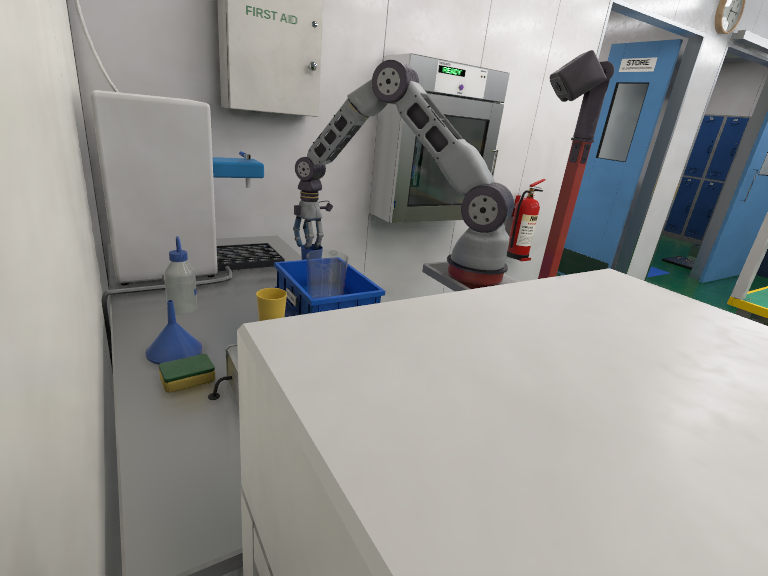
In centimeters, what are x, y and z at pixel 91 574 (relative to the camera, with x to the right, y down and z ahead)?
(-29.8, 29.2, 44.1)

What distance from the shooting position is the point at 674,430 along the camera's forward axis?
0.218 metres

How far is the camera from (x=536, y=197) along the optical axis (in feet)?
9.523

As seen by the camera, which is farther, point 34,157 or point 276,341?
point 34,157

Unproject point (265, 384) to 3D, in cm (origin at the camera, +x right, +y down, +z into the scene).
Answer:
(-6.2, 5.1, 22.8)

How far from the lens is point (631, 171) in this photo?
3.697 meters

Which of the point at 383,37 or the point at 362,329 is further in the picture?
the point at 383,37

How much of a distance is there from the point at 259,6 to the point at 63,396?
159.6cm

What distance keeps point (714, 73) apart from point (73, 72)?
14.038 ft

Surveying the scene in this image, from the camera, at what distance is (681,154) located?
3.626 m

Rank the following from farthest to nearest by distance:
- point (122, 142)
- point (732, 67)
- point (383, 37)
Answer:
point (732, 67)
point (383, 37)
point (122, 142)

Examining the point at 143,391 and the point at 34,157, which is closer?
the point at 34,157

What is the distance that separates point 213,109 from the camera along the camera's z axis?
1.730 metres

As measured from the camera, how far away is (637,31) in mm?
3754

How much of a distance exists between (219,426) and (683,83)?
407.4cm

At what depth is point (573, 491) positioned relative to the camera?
0.174m

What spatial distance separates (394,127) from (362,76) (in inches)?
10.87

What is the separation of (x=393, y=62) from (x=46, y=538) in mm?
1163

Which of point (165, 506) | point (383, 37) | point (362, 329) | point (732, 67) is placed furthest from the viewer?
point (732, 67)

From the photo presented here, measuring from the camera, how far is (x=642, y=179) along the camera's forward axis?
3.856m

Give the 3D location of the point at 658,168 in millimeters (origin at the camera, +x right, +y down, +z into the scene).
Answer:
(2251, -980, 3547)

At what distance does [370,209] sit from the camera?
2264 millimetres

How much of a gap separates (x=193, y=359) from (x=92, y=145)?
3.802 feet
